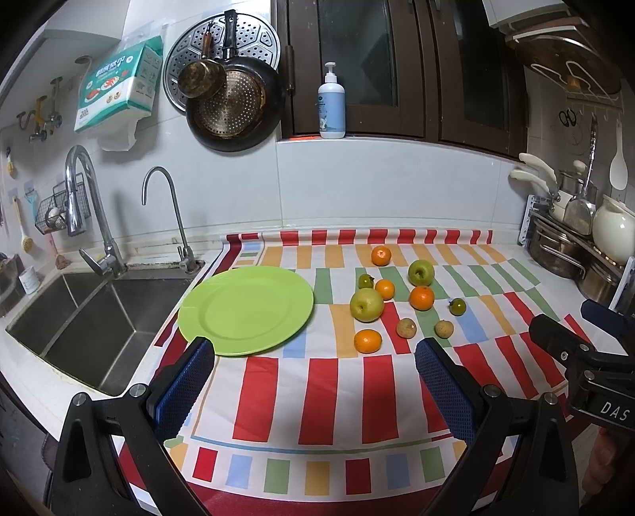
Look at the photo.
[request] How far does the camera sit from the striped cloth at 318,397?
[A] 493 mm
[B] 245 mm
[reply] [B]
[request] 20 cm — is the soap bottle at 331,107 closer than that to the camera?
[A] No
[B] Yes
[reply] [A]
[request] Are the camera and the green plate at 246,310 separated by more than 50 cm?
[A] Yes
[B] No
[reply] [B]
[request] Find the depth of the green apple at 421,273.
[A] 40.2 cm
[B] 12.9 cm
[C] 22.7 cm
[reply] [A]
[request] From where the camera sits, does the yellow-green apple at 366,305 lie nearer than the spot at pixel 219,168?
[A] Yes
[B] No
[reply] [A]
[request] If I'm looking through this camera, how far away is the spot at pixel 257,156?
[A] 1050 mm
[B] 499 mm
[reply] [B]
